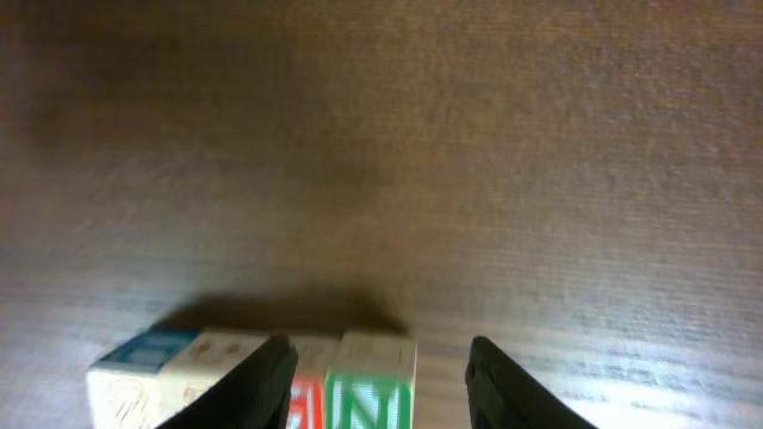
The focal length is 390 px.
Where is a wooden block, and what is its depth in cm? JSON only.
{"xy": [372, 371], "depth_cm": 13.3}
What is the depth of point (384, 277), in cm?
15.3
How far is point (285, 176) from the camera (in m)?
0.153
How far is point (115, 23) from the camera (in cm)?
15.4
